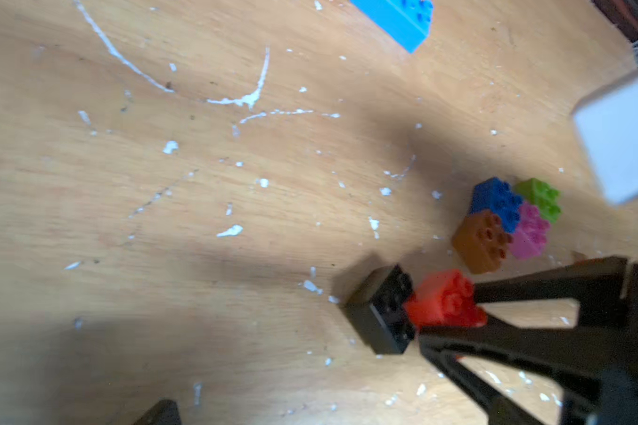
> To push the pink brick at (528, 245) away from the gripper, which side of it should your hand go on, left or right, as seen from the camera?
left
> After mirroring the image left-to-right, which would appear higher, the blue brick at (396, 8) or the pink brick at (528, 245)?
the blue brick
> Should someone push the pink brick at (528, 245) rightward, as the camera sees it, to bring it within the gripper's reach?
no
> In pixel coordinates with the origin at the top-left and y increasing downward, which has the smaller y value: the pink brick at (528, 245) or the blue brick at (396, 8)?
the blue brick
